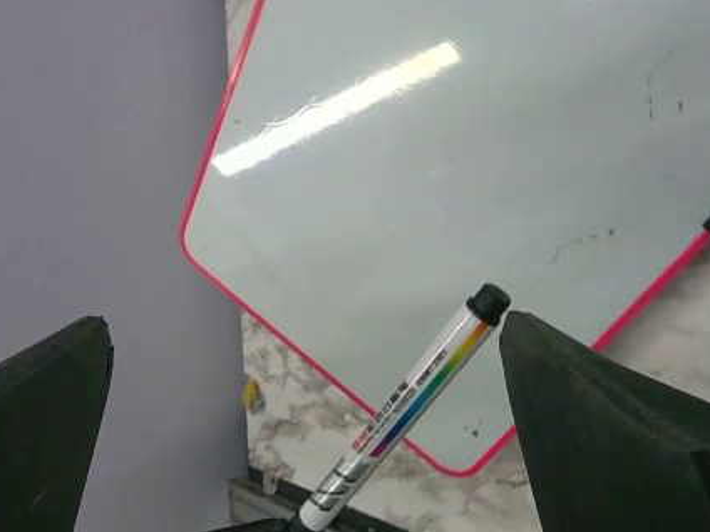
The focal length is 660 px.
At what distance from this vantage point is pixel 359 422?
0.648 metres

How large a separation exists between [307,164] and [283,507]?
1.597 ft

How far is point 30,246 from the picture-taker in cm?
75.4

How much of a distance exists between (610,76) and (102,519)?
74.3 centimetres

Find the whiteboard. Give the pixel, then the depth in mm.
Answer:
(546,87), 352 mm

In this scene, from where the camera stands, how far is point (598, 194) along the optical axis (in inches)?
14.24

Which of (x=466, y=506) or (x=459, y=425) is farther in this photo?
(x=466, y=506)

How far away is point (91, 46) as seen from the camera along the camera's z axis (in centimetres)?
81.0

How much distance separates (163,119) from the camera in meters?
0.860

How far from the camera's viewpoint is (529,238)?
392 millimetres

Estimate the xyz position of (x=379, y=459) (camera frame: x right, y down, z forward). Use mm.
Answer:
(7, 57, 197)

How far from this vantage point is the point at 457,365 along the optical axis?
0.181 metres

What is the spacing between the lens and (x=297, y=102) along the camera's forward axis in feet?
1.423

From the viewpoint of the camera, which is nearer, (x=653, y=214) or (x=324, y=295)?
(x=653, y=214)

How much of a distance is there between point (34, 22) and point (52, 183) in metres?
0.199

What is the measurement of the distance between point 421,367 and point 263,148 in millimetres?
312

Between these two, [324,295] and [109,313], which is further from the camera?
[109,313]

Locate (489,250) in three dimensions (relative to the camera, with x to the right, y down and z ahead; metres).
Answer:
(0.083, -0.010, 0.408)
